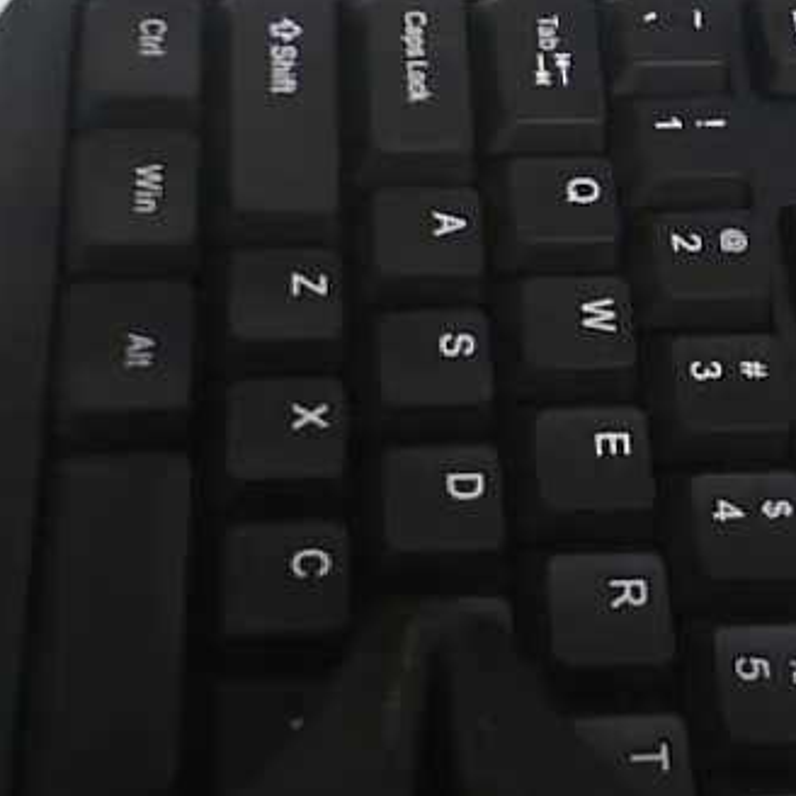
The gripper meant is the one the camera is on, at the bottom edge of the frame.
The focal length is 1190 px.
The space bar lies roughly 1.6 inches from the fingertips.
